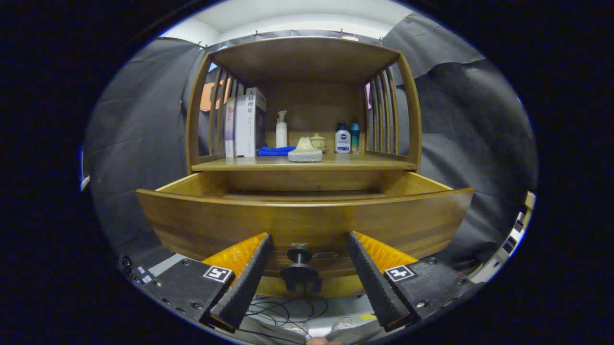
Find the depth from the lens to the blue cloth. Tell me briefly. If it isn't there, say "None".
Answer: 0.481 m from the camera.
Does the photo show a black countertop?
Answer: No
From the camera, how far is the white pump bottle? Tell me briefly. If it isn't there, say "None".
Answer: Somewhere near 0.560 m.
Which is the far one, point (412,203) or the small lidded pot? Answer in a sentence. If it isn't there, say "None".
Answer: The small lidded pot sits farther back.
